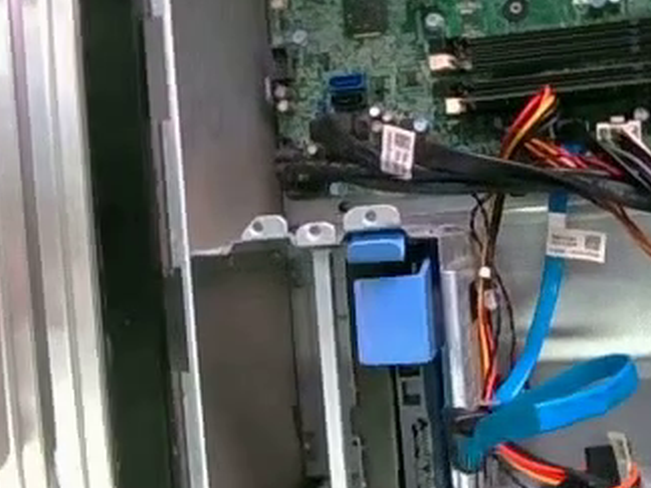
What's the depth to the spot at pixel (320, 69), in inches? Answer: 15.3
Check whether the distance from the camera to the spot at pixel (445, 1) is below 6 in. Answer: no
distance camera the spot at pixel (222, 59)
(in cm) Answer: 34.3
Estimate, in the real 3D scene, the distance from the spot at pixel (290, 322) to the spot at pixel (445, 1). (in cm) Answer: 17.4
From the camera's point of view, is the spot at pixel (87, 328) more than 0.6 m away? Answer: no
